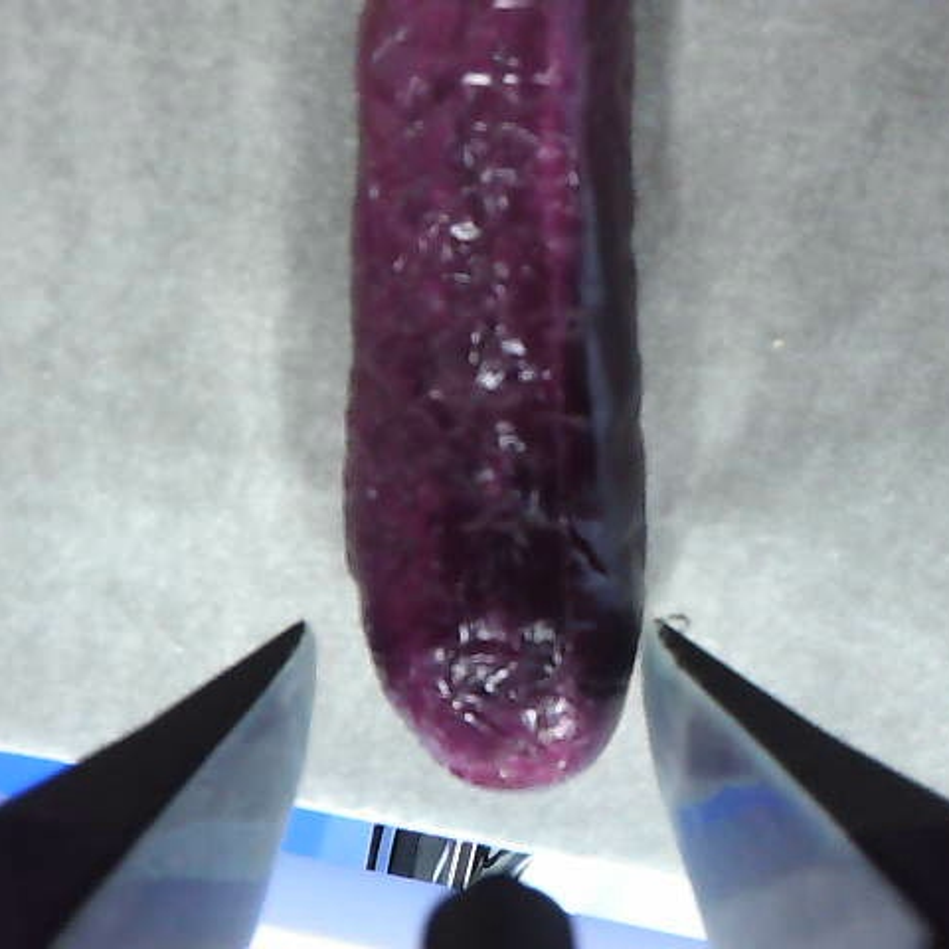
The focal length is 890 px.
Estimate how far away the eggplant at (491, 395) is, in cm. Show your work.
Real span ≈ 3.9 cm
Edges: (348, 395), (637, 395)
Span in the image = 637 - 348 = 289 px
Distance from the camera = focal length × real span / span in the image = 890 × 3.9 / 289 = 12.0 cm
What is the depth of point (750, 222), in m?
0.140
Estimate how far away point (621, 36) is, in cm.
11.6
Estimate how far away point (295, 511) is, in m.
0.160
